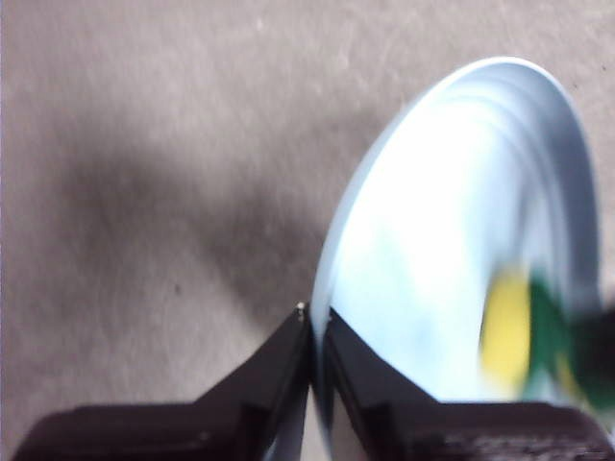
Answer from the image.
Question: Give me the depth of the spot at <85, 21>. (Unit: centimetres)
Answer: 30.8cm

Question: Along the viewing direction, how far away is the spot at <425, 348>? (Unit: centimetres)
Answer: 16.8cm

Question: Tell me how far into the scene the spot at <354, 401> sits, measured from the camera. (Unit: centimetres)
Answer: 7.9cm

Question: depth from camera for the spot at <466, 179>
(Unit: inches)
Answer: 7.0in

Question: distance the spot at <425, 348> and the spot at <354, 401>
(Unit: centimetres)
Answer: 9.7cm

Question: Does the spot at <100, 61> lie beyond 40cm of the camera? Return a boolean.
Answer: false

